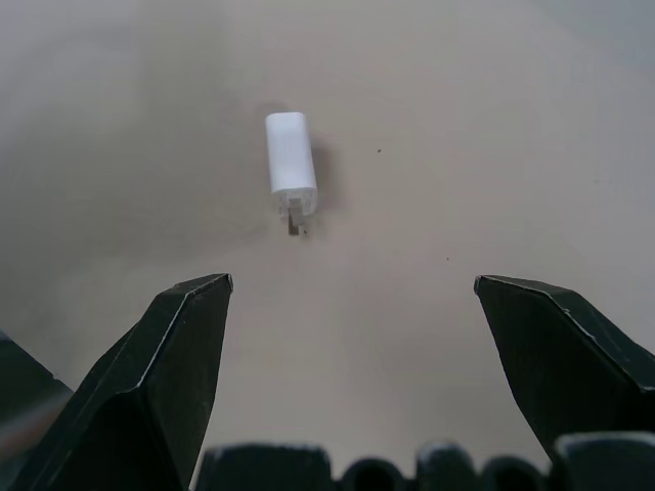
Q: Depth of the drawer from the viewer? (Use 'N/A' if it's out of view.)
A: N/A
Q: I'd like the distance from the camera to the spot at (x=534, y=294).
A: 78 mm.
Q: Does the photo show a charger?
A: Yes.
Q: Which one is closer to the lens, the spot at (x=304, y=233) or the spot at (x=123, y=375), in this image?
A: The spot at (x=123, y=375).
